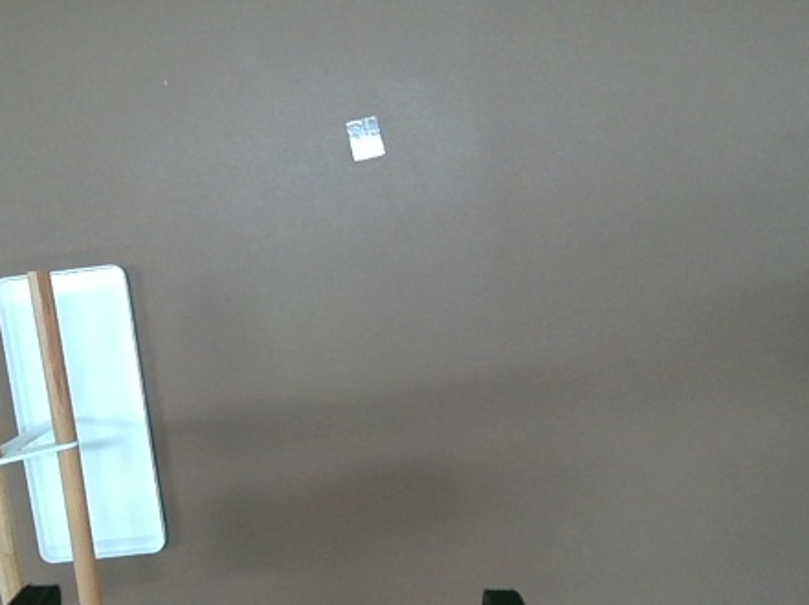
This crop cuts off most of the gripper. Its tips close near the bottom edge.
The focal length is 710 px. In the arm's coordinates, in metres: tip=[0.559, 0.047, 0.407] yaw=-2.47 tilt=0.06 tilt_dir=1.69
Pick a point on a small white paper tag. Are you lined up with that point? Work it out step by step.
Small white paper tag: at (364, 129)
Where the gripper would land: (323, 341)
Error right in the picture ≈ 0.035 m
Error up in the picture ≈ 0.164 m
Picture right, in the arm's axes = (cos(yaw), sin(yaw)) = (cos(-2.47), sin(-2.47)) = (-0.783, -0.622)
Picture up, in the arm's axes = (-sin(yaw), cos(yaw)) = (0.622, -0.783)
Move = error right * picture right + error up * picture up = 0.035 * (-0.783, -0.622) + 0.164 * (0.622, -0.783) = (0.075, -0.150) m
New position = tip + move = (0.559, 0.047) + (0.075, -0.150) = (0.634, -0.103) m
Distance to move = sqrt(0.075^2 + (-0.150)^2) = 0.168 m
Lined up (within 0.02 m)? 0.168 >= 0.02, so no
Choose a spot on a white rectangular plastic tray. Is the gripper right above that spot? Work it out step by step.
White rectangular plastic tray: at (96, 318)
Where the gripper would land: (323, 341)
Error right in the picture ≈ -0.180 m
Error up in the picture ≈ 0.022 m
Picture right, in the arm's axes = (cos(yaw), sin(yaw)) = (cos(-2.47), sin(-2.47)) = (-0.783, -0.622)
Picture up, in the arm's axes = (-sin(yaw), cos(yaw)) = (0.622, -0.783)
Move = error right * picture right + error up * picture up = -0.180 * (-0.783, -0.622) + 0.022 * (0.622, -0.783) = (0.155, 0.095) m
New position = tip + move = (0.559, 0.047) + (0.155, 0.095) = (0.714, 0.142) m
Distance to move = sqrt(0.155^2 + 0.095^2) = 0.182 m
Lined up (within 0.02 m)? 0.182 >= 0.02, so no
